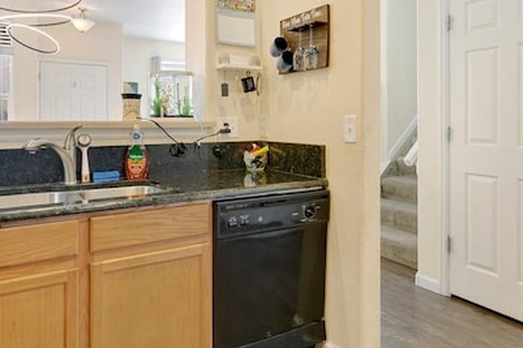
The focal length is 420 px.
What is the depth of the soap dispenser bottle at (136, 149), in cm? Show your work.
Opposite edges: (136, 124), (136, 181)
Physical span ≈ 29.1 cm
Span in pixels = 181 - 124 = 57 px
Distance from the camera = focal length × physical span / span in pixels = 420 × 29.1 / 57 = 214.4 cm
